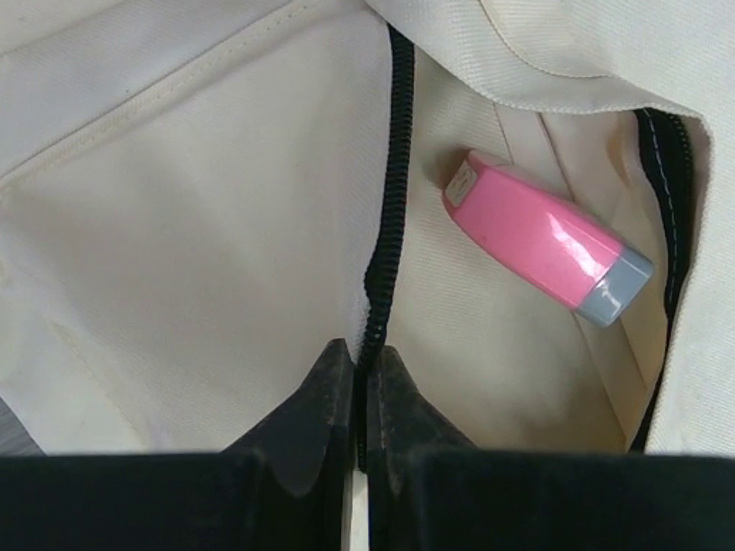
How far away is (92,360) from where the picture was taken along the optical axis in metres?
0.207

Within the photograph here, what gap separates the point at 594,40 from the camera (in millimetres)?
179

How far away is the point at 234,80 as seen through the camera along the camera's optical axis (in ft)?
0.598

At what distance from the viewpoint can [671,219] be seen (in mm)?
193

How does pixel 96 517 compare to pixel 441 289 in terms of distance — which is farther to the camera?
pixel 441 289

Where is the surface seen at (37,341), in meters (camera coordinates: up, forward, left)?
(-0.023, 0.209, 0.112)

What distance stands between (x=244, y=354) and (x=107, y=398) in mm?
55

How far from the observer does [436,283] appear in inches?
7.97

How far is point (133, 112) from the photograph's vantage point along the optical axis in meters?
0.186

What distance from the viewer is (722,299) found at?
20.7 centimetres

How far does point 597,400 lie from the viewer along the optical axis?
0.707 feet

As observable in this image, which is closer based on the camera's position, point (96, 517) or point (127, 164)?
point (96, 517)

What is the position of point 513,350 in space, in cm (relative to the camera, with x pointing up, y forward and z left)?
(-2.6, 21.0, -5.0)

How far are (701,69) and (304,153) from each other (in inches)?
5.06

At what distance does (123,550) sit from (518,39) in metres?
0.163

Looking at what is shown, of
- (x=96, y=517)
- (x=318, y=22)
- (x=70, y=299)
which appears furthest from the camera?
(x=70, y=299)

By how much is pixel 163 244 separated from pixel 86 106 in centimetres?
4.7

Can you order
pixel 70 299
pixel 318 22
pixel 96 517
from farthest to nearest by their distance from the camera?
pixel 70 299 > pixel 318 22 > pixel 96 517

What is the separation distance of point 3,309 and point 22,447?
0.135m

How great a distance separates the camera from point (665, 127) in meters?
0.187

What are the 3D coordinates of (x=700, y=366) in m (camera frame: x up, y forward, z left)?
(-0.031, 0.210, -0.114)

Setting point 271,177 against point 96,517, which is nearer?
point 96,517

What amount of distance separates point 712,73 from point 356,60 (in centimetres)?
11.6
